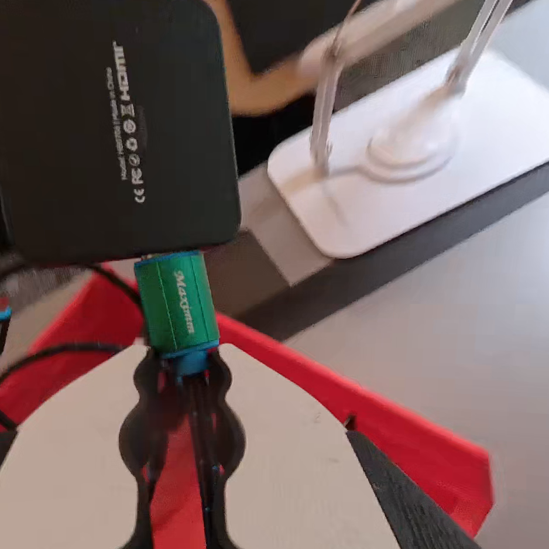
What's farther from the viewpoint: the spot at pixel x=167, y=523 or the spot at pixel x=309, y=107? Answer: spot at pixel x=309, y=107
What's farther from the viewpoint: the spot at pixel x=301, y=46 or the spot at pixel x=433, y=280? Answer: spot at pixel x=433, y=280
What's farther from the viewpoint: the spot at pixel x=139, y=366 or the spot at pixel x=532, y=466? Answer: spot at pixel x=532, y=466
